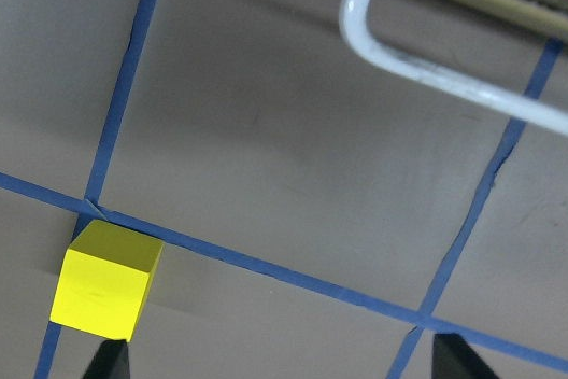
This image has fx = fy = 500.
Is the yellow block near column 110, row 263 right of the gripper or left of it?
Left
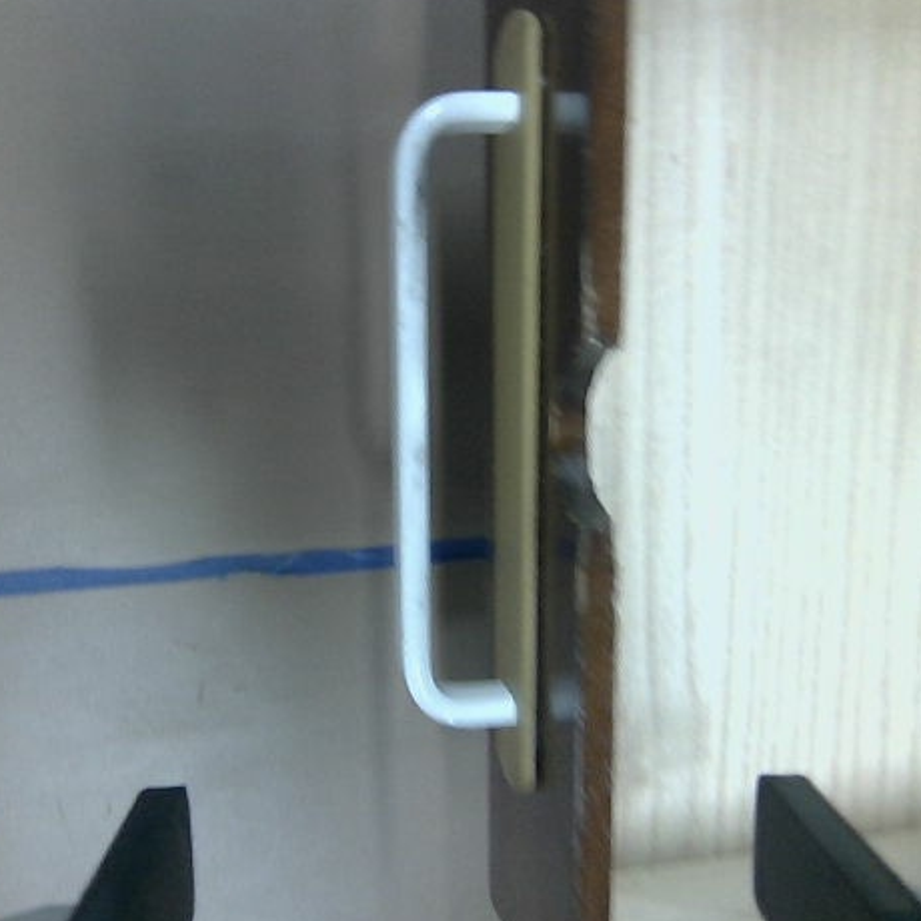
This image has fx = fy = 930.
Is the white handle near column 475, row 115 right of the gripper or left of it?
Right
